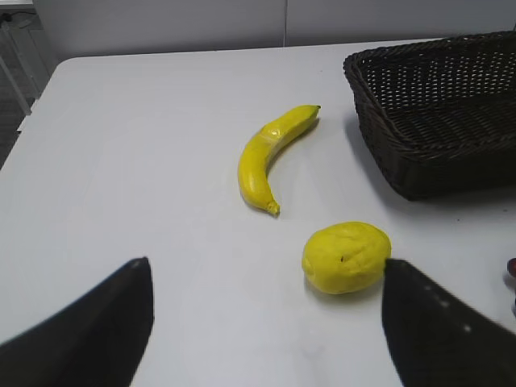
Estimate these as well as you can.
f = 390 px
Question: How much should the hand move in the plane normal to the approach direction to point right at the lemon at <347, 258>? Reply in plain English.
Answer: Move 7.4 centimeters to the right and 11.6 centimeters down.

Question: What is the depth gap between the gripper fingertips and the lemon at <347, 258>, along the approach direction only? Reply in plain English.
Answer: I'd say 20.8 centimeters.

